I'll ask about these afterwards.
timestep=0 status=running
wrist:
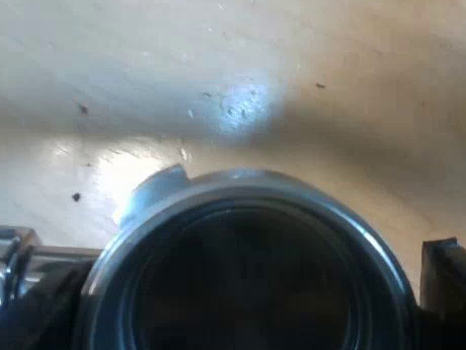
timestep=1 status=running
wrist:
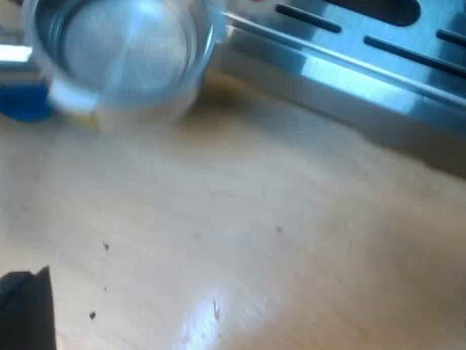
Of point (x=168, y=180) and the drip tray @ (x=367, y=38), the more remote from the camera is point (x=168, y=180).
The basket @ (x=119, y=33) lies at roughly 23.7 cm from the camera.
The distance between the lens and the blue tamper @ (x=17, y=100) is 36.7 cm.
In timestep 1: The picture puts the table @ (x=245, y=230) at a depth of 35.7 cm.
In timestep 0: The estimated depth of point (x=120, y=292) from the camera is 10.9 cm.
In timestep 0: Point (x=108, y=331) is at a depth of 10.6 cm.
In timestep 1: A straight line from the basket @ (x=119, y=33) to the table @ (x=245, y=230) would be 15.6 cm long.
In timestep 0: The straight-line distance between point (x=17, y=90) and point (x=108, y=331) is 19.0 cm.
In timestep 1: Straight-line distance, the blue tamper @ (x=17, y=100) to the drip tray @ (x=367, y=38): 20.3 cm.
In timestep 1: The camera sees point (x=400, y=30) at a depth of 31.4 cm.
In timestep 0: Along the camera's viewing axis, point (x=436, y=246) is 10.7 cm out.
